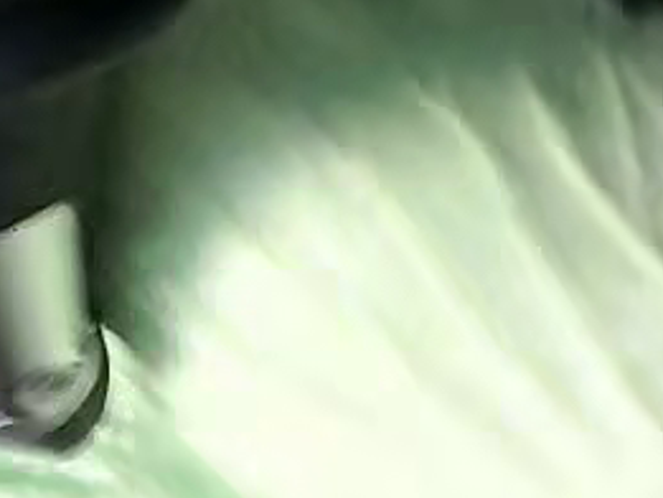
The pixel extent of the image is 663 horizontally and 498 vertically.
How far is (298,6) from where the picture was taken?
100 mm

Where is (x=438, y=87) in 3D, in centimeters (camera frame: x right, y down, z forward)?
(1.4, -2.1, 10.3)

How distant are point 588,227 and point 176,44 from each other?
0.054 meters

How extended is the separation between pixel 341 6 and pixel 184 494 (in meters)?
0.061

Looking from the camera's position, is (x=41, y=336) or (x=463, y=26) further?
(x=463, y=26)

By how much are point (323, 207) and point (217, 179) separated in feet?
0.042

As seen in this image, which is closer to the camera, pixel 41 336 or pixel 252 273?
pixel 41 336

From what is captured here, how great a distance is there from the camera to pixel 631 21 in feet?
0.337

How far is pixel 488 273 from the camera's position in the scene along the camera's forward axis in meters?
0.096

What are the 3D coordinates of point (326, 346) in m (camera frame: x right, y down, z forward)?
(0.000, 0.012, 0.099)

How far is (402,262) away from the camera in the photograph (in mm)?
99

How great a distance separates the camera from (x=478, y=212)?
0.098m

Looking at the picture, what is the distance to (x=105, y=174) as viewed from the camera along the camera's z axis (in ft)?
0.311

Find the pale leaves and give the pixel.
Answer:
(654, 374)

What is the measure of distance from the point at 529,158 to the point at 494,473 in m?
0.038

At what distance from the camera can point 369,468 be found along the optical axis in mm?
97

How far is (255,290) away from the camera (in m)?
0.100

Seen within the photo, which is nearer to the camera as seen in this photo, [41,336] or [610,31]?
[41,336]
